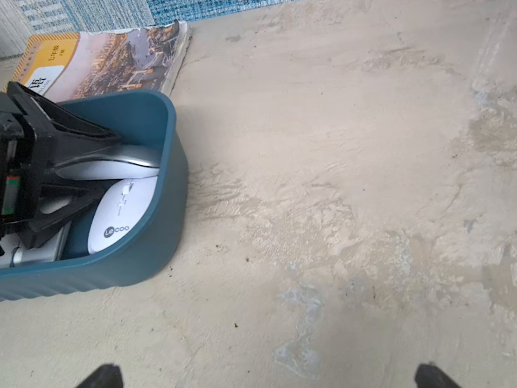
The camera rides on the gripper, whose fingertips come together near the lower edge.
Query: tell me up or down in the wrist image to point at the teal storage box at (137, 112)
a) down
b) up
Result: b) up
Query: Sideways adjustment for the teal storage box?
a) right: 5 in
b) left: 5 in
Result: b) left: 5 in
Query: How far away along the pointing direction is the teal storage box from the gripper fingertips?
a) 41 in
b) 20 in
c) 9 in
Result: c) 9 in
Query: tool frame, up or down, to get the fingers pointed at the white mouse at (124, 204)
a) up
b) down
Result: b) down
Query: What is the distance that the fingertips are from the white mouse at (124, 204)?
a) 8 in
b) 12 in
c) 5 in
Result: a) 8 in
